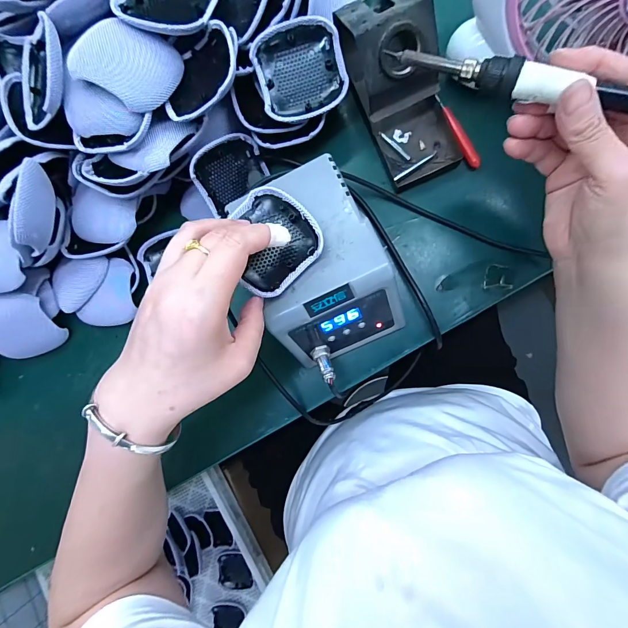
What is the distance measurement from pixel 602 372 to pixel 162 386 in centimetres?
34.6

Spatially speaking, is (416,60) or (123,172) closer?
(416,60)

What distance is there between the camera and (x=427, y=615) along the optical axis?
18.6 cm

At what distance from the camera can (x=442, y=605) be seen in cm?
18.6

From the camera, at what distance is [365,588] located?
0.685ft

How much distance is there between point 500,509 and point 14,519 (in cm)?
93.5

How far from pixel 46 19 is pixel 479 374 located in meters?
0.648

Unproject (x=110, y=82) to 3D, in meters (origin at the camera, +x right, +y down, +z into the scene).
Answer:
(-0.169, -0.191, 0.275)

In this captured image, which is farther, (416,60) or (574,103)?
(416,60)

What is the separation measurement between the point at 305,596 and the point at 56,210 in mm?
414

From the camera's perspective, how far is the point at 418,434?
14.56 inches

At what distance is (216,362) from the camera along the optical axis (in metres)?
0.212

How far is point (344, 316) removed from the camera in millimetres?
296

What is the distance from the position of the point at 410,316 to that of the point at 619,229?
175mm

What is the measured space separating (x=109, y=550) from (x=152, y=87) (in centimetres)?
37.9

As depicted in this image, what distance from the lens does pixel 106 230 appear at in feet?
1.153

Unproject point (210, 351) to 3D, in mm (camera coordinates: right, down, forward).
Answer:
(-64, 23, 205)

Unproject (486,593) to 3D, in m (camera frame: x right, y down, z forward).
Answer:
(0.094, 0.151, 0.180)

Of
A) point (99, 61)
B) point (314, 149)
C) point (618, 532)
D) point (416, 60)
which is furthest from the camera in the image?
point (314, 149)

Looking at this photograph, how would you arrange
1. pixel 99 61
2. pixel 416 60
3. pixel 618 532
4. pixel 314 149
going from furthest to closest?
pixel 314 149 > pixel 99 61 > pixel 416 60 > pixel 618 532

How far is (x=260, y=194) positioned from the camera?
276 millimetres

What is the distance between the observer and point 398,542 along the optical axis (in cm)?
22.3

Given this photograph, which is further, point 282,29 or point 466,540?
point 282,29
